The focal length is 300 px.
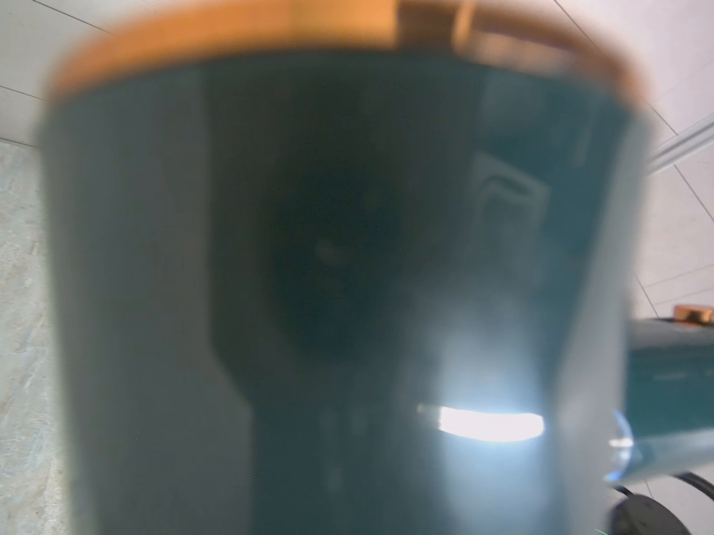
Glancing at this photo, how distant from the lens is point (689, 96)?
0.549m

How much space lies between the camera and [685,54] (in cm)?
48.7

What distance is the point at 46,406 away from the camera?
0.312m

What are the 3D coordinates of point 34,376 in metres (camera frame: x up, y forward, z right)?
(-0.119, 0.316, -0.377)

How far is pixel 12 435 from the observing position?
0.286 metres

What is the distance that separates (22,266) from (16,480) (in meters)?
0.229

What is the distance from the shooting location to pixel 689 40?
47.6 centimetres

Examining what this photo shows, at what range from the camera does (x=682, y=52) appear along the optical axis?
0.485 m

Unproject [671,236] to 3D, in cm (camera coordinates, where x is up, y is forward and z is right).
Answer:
(5.9, 66.9, 64.2)

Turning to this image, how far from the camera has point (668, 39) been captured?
0.469 meters

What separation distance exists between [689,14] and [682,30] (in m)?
0.024

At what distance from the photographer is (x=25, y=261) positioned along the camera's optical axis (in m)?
0.344

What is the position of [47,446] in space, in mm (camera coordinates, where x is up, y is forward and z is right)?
(-186, 299, -344)

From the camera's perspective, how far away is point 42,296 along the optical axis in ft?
1.125
